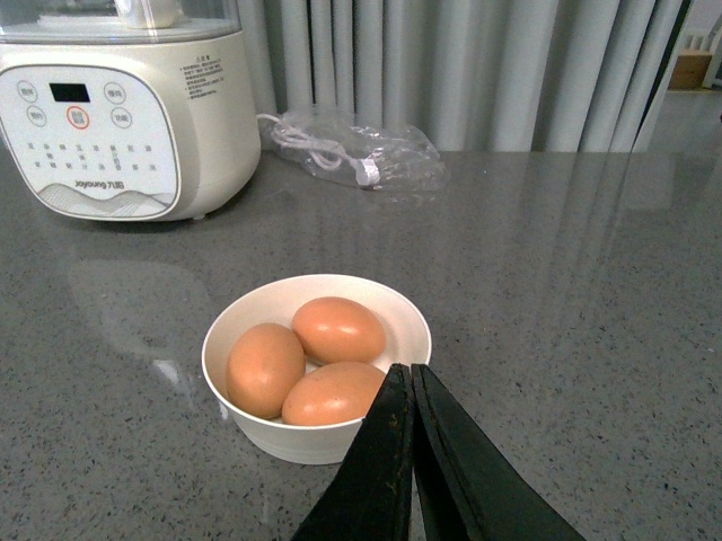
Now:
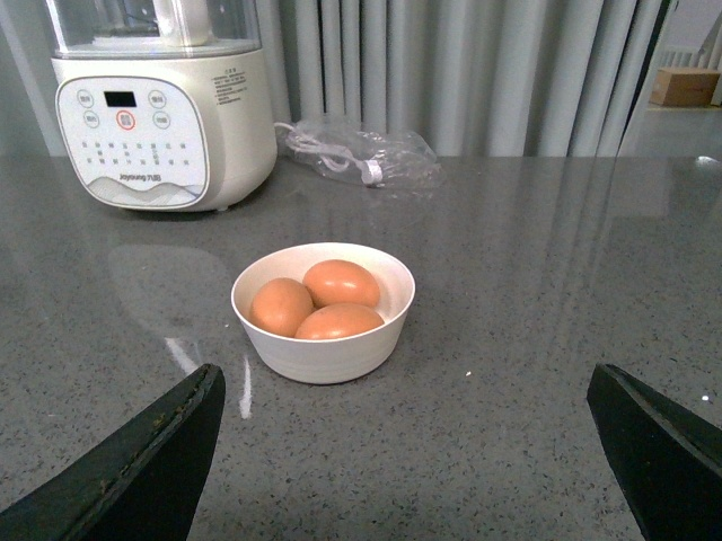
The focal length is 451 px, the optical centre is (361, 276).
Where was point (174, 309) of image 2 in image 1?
[136, 353]
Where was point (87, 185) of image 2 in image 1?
[37, 192]
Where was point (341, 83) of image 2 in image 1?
[332, 70]
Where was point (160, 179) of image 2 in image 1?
[123, 187]
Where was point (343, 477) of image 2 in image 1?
out of view
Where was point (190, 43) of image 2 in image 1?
[153, 24]
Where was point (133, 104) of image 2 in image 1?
[86, 98]
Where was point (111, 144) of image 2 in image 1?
[62, 146]
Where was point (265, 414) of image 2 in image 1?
[246, 510]
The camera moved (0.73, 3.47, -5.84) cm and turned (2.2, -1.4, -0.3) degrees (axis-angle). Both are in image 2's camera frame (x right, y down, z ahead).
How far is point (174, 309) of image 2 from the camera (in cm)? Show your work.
Same point in image 1: (136, 353)
Lens distortion: small
Corrected for the turn = (136, 353) rotated by (-2.2, 1.4, 0.3) degrees = (148, 369)
Shift in y = 369 − 309 = 60 px
Pixels from centre = 369 − 276 = 93 px
Depth = (focal length × move down − pixels from centre × move ahead) ÷ shift = (451 × 3.47 − 93 × (-5.84)) ÷ 60 = (1564.97 − (-543.12)) ÷ 60 = 2108.09 ÷ 60 = 35.1 cm
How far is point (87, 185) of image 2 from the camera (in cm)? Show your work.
Same point in image 1: (37, 192)
Lens distortion: small
Corrected for the turn = (37, 192) rotated by (-2.2, 1.4, 0.3) degrees = (56, 209)
Shift in x = 56 − 87 = -31 px
Pixels from centre = 56 − 361 = -305 px
Depth = (focal length × move right − pixels from centre × move ahead) ÷ shift = (451 × 0.73 − (-305) × (-5.84)) ÷ (-31) = (329.23 − 1781.2) ÷ (-31) = -1451.97 ÷ (-31) = 46.8 cm
